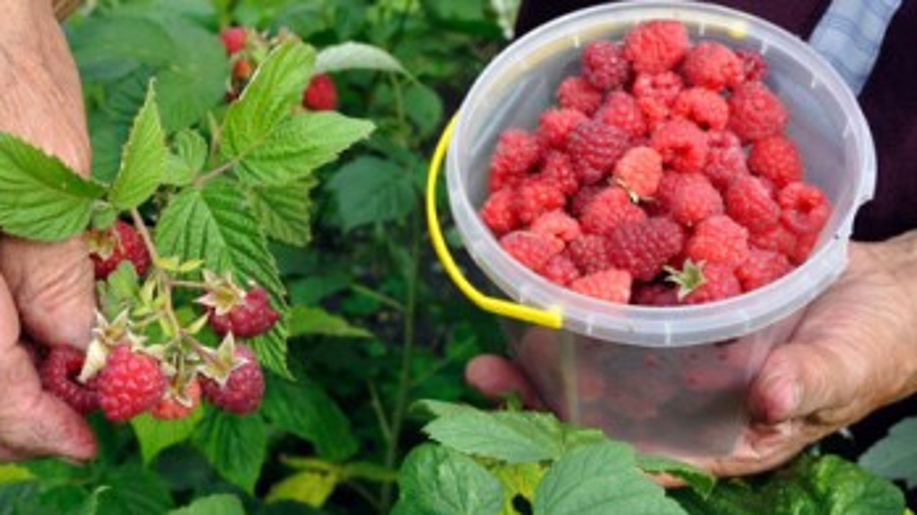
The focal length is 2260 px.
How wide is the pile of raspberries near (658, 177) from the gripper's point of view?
9.5 cm
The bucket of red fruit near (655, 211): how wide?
13.5 cm
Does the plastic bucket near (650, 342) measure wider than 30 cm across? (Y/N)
N
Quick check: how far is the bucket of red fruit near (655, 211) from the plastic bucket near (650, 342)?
4.3 cm
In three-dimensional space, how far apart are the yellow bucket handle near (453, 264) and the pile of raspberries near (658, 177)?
6.7 cm
